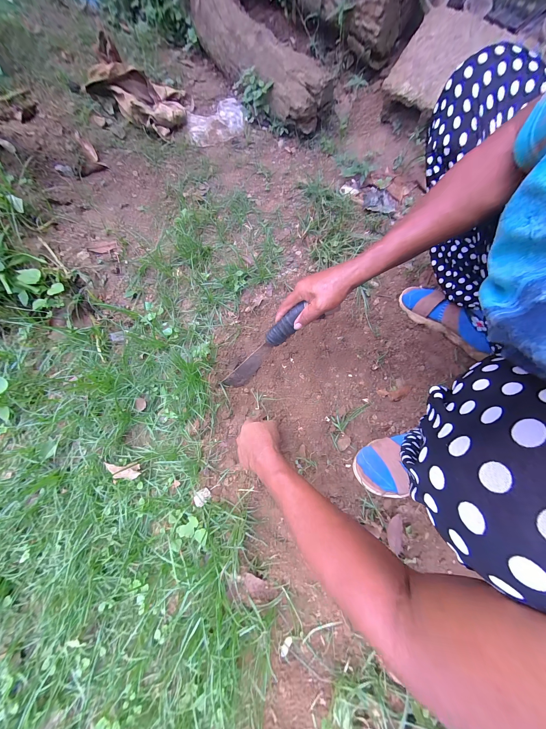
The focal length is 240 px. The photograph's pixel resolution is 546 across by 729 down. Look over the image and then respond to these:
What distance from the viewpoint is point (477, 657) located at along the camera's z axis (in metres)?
0.127

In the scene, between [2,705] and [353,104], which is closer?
[2,705]

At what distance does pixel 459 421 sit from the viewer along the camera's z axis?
5.64 inches

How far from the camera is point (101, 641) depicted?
0.395 meters

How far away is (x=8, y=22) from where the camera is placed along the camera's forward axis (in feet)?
2.906

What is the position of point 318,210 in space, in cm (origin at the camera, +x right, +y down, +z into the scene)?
(12.6, -42.4, 65.4)

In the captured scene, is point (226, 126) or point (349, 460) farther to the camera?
point (226, 126)

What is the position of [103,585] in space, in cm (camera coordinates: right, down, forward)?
(-29.0, 37.8, 40.5)

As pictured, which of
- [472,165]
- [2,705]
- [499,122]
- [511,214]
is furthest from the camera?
[2,705]

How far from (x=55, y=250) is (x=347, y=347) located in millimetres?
713

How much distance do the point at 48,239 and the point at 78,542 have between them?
0.639m

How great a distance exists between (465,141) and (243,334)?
473 mm

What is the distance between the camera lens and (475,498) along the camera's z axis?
113 millimetres

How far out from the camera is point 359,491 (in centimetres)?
45.2

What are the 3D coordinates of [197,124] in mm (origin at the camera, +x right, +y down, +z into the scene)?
(-255, -810, 799)

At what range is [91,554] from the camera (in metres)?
0.413

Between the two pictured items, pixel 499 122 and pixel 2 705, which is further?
pixel 2 705

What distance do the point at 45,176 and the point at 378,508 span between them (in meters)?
1.169

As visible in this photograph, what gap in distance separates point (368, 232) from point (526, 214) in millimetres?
547

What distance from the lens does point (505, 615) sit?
0.119 metres

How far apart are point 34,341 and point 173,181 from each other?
576 millimetres

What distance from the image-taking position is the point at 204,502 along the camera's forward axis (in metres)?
0.434

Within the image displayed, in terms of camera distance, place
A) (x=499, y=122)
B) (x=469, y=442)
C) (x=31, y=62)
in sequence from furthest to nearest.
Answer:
(x=31, y=62) > (x=499, y=122) > (x=469, y=442)
